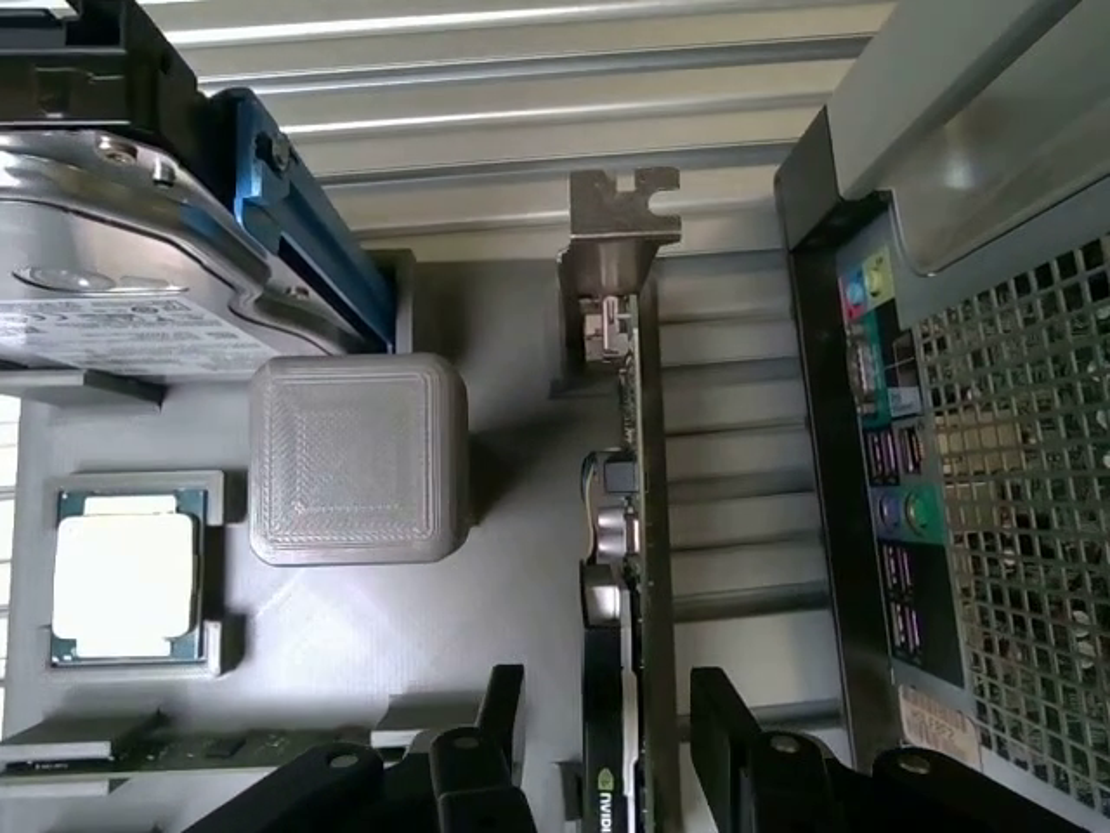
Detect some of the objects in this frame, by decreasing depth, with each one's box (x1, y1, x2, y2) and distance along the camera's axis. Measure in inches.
1. silver hard drive: [0, 130, 357, 382], 4.5 in
2. gray plastic box: [248, 354, 468, 566], 3.5 in

